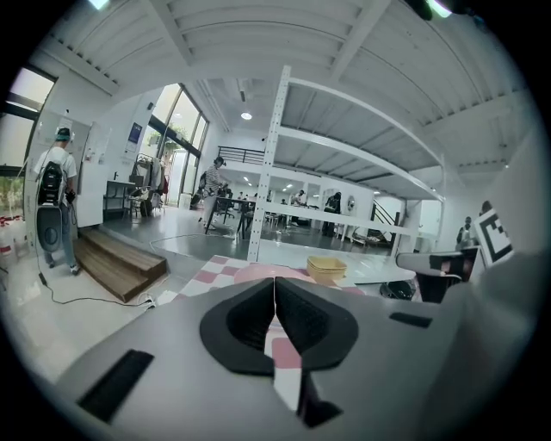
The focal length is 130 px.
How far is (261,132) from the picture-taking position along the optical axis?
5936 mm

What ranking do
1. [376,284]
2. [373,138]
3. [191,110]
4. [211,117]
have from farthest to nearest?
1. [211,117]
2. [191,110]
3. [376,284]
4. [373,138]

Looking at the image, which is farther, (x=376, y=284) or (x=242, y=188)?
(x=242, y=188)

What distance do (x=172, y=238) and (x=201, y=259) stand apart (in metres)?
0.836

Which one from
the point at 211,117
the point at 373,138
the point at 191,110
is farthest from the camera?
the point at 211,117

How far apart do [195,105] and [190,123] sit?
2.581 ft

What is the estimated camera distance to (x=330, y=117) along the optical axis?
0.915m

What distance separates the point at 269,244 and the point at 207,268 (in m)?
0.775

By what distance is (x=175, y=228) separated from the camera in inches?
85.28

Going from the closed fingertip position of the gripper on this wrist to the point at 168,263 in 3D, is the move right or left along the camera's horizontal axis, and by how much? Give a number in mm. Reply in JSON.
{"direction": "left", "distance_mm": 1299}

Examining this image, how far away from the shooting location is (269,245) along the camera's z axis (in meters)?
1.142

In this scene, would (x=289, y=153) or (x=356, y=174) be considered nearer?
(x=289, y=153)

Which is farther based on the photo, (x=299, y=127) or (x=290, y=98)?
(x=299, y=127)

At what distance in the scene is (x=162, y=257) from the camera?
1.256 metres

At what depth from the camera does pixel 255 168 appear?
235.05 inches

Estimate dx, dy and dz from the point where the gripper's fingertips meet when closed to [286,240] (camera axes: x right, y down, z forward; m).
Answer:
(0.289, 0.530, 2.902)

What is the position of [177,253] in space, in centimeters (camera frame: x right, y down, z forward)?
(-113.1, 44.6, 129.6)

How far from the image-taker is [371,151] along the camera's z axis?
122.7 centimetres

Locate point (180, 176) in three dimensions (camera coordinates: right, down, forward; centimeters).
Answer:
(-367.6, -157.6, 435.5)

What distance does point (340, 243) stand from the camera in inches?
140.06

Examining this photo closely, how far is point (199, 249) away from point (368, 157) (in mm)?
2026

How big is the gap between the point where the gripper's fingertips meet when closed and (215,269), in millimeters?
412

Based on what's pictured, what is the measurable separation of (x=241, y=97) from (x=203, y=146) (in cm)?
278.5

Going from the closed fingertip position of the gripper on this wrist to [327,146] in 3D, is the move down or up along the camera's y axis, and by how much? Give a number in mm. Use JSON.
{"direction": "up", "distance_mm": 444}

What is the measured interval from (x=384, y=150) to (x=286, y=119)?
1.142 metres

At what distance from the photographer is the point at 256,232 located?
0.665 m

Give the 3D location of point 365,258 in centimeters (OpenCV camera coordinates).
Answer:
(102.6, 48.0, 123.4)
